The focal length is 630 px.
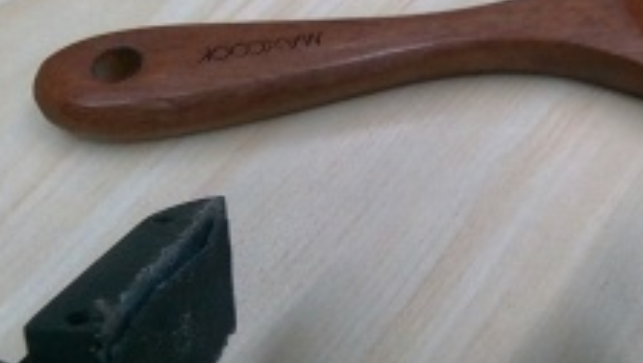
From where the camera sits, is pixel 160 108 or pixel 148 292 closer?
pixel 148 292

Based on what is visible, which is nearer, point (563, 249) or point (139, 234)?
point (139, 234)

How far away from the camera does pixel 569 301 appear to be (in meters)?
0.12

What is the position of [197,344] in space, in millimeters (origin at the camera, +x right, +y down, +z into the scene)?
(-16, 21, 84)

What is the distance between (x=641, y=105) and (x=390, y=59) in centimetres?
5.9

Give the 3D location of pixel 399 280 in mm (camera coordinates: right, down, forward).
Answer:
(15, 19, 121)

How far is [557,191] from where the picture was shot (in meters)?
0.13

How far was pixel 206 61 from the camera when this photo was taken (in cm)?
13.2

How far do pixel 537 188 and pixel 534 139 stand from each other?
12 millimetres

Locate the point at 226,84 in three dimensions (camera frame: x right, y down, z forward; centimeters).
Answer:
(-1.8, -1.9, 13.0)

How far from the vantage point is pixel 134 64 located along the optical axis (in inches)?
5.37

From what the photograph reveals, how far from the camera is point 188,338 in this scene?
82 mm

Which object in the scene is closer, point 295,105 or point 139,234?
point 139,234

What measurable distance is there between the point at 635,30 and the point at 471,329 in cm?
7.4

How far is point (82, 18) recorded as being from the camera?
157 millimetres

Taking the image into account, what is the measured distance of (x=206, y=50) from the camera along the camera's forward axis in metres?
0.13

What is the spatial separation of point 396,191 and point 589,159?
0.04 meters

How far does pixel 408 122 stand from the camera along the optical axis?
13.8 cm

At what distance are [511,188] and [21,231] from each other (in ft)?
0.32

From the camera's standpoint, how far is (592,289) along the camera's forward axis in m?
0.12

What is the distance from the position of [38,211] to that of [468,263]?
86 millimetres
